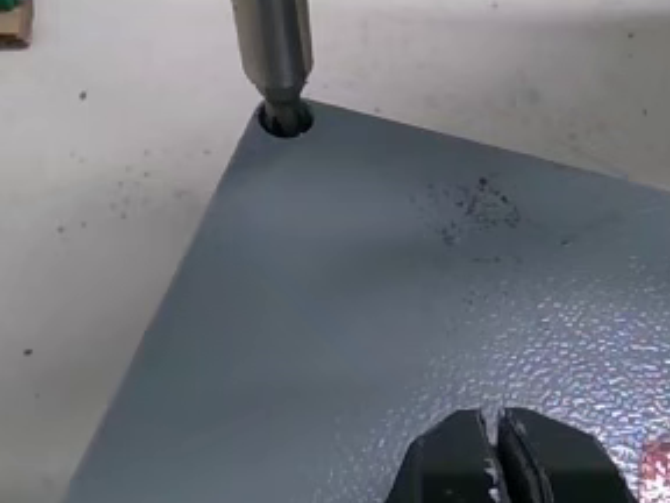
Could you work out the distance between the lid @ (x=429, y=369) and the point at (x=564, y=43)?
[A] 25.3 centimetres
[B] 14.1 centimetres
[B]
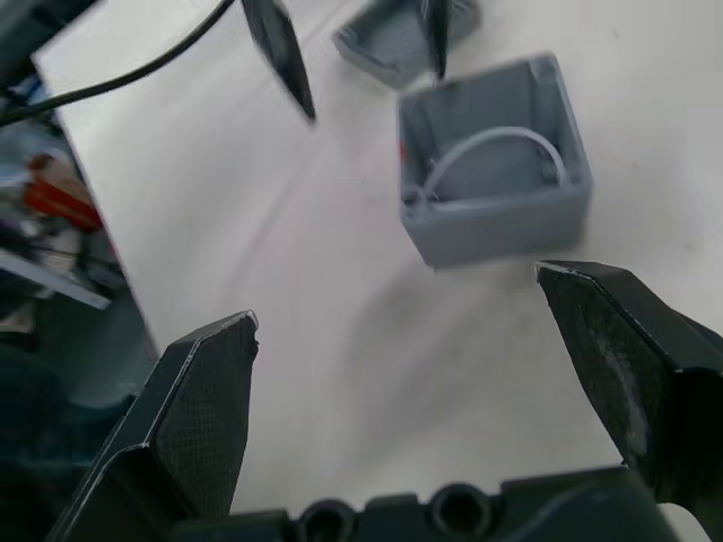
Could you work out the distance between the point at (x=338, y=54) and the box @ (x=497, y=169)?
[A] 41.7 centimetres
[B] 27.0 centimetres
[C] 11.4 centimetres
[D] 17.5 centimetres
[D]
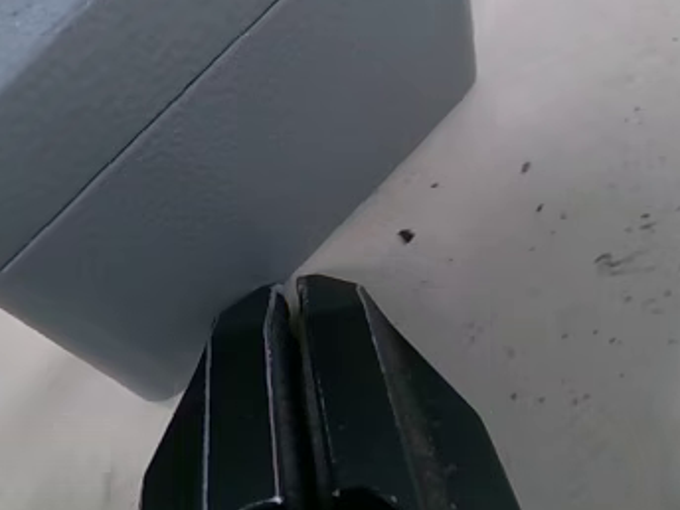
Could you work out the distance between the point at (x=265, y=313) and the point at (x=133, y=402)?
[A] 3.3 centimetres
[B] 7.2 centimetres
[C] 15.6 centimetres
[A]
